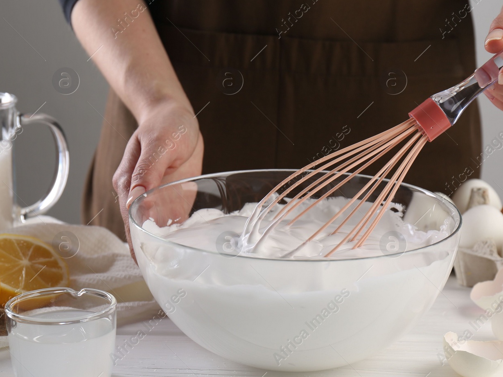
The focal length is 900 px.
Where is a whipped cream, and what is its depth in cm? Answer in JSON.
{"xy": [300, 231], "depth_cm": 65.0}
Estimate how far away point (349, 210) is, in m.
0.688
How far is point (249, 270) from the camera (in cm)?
52.4
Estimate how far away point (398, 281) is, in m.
0.537
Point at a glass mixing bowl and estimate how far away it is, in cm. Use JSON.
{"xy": [289, 287], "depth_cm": 52.7}
